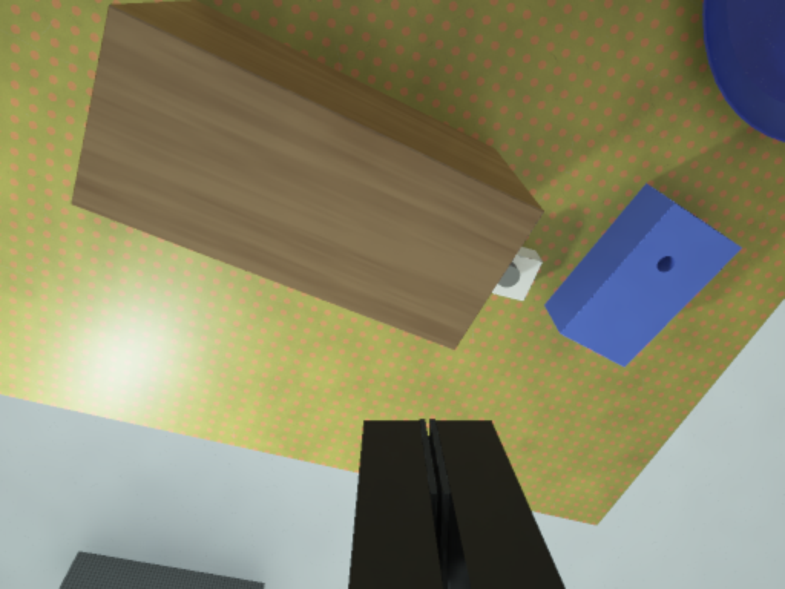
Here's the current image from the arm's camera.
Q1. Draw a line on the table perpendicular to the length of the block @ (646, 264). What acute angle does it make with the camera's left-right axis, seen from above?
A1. ~34 deg.

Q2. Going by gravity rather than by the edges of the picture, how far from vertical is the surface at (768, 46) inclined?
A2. ~90 deg.

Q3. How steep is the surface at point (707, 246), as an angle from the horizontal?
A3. ~0 deg.

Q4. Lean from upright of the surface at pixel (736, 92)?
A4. ~55 deg.

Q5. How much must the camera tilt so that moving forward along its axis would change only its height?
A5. ~30 deg.

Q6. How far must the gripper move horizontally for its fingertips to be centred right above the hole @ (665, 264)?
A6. ~21 cm.

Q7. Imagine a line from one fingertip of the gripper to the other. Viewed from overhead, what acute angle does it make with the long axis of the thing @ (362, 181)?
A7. ~25 deg.

